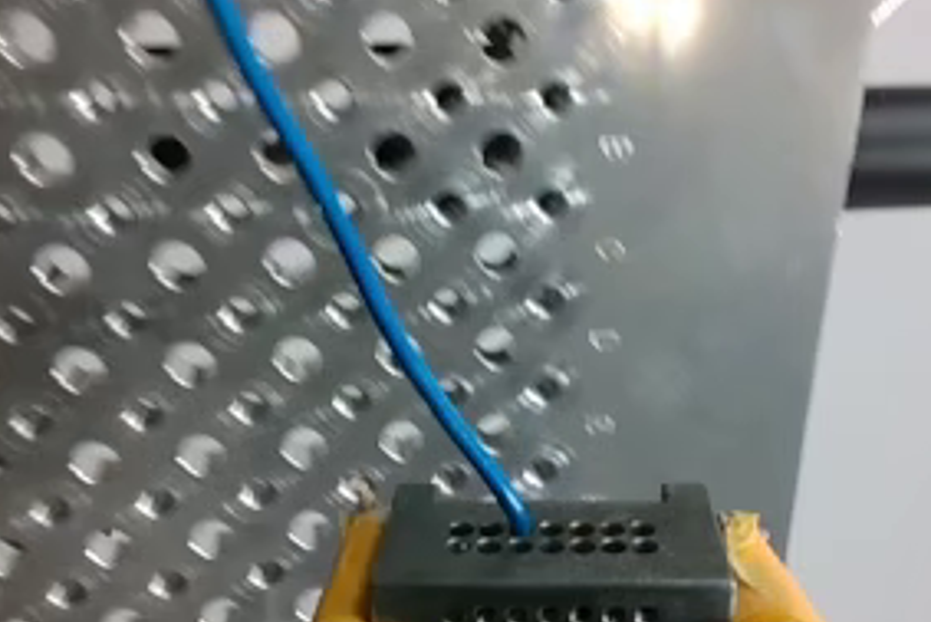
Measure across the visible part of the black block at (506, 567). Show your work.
Actual span ≈ 4.0 cm
Opposite edges: (373, 567), (725, 567)
Apparent span = 725 - 373 = 352 px
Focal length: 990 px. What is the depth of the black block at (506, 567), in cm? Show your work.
Distance from the camera = focal length × actual span / apparent span = 990 × 4.0 / 352 = 11.2 cm
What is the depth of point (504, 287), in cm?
19.9
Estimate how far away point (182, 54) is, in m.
0.170
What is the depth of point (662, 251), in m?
0.202
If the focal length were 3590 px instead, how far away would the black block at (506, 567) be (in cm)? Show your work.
Distance from the camera = focal length × actual span / apparent span = 3590 × 4.0 / 352 = 40.8 cm
